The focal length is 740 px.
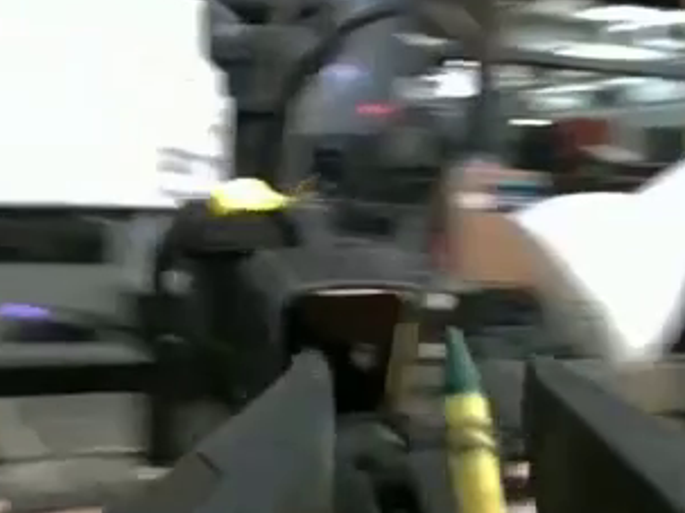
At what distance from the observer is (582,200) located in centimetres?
48.5

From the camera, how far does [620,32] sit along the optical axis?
3.745 metres

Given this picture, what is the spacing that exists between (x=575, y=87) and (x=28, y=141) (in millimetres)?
2601

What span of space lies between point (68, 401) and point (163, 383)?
0.109 meters

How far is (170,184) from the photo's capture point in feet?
9.740

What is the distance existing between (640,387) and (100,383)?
3157mm

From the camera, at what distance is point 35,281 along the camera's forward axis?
3.934 feet

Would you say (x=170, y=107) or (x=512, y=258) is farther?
(x=170, y=107)

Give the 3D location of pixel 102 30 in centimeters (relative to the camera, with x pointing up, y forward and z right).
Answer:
(87.0, 285.0, -91.7)

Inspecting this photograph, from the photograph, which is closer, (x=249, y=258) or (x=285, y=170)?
(x=249, y=258)

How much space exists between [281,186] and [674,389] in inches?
140.37

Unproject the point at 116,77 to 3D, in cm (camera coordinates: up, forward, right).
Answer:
(69.3, 287.3, -87.2)

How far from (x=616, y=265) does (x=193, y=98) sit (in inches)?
105.79

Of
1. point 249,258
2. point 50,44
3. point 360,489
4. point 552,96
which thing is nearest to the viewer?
point 360,489

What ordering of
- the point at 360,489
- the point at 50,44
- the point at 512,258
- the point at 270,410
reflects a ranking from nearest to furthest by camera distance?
the point at 270,410
the point at 360,489
the point at 512,258
the point at 50,44

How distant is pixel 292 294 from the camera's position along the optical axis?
0.208 metres

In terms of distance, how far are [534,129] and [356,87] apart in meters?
2.948

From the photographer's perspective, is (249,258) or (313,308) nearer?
(313,308)

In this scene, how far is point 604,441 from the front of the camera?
0.248ft

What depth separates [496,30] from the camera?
11.852ft

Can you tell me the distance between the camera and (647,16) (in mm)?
3757

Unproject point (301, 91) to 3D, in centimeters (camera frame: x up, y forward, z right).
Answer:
(8.6, 38.4, -2.1)

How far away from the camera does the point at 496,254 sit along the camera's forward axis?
2217 mm
